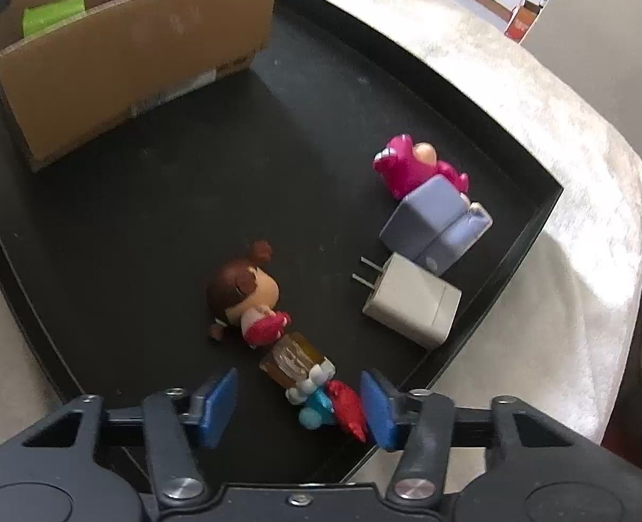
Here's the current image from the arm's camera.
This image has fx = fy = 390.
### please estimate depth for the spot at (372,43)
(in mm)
301 mm

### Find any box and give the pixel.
(129,46)

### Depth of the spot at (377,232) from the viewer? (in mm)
224 mm

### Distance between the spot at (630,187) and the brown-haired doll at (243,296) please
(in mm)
485 mm

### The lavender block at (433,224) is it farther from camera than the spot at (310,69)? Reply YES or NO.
NO

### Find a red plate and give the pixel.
no red plate in this image

